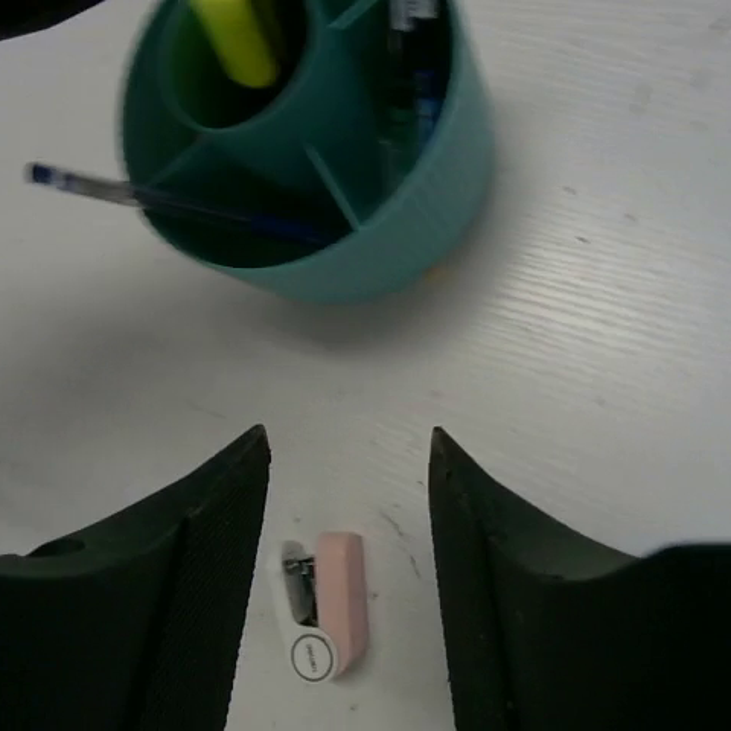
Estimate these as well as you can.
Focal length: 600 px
Question: How far should the end effector advance along its axis to be level with the yellow highlighter at pixel 236,38 (mm)?
Answer: 135 mm

Question: How far should the end effector advance along its axis to be level with the thin blue pen at pixel 160,197 (mm)?
Answer: 125 mm

Question: The thin blue pen at pixel 160,197 sideways from the fingers: how far (mm)?
Answer: 81 mm left

